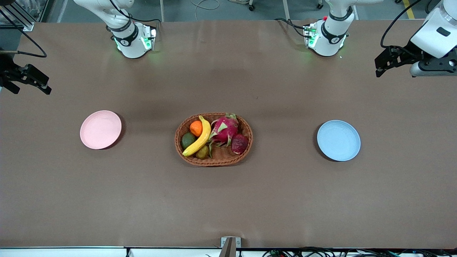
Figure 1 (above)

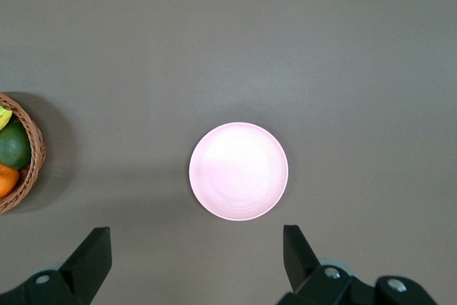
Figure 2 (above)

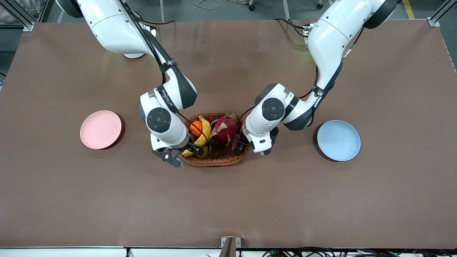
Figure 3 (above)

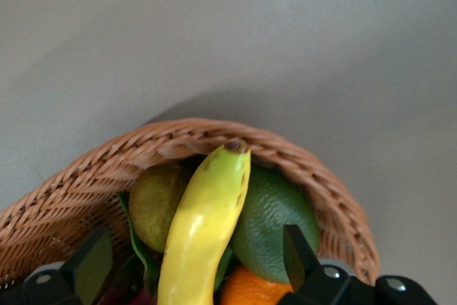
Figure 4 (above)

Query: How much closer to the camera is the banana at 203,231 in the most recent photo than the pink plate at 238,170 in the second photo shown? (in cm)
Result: 42.2 centimeters
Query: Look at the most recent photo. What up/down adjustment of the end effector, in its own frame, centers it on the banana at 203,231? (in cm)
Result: 0.4 centimeters down
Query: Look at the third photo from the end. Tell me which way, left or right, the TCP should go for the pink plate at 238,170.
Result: Right
